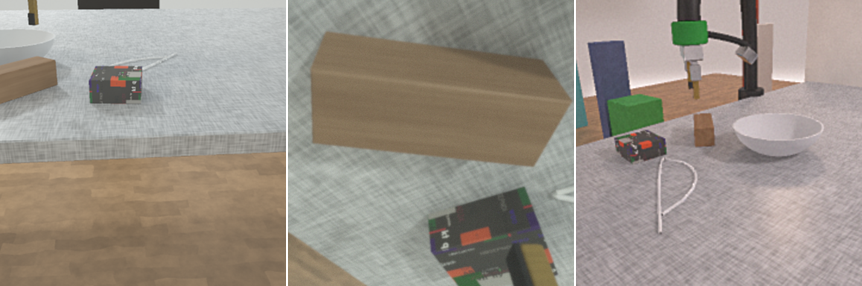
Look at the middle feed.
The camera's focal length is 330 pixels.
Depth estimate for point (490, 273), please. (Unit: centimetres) Looks like 26.2 cm.
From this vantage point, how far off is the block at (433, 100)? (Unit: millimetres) Around 145 mm.
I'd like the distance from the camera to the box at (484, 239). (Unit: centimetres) 23.2 cm or so.
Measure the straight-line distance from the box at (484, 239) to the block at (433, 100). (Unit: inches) About 4.9 in, straight-line.
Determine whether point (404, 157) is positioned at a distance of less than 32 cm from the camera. yep
